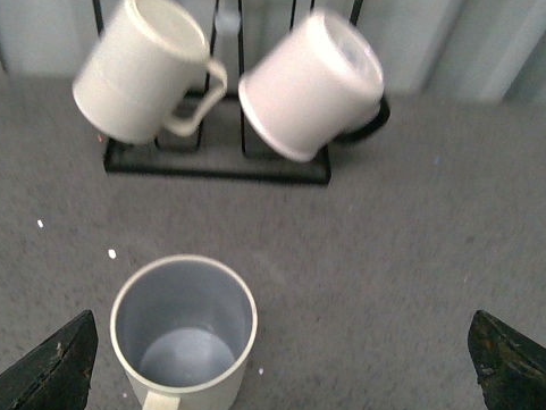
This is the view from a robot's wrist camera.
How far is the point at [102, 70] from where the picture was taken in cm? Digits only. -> 34.3
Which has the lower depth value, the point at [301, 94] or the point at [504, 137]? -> point at [301, 94]
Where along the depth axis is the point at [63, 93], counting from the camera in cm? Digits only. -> 50.6
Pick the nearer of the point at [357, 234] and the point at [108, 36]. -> point at [108, 36]
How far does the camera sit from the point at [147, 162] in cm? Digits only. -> 44.4
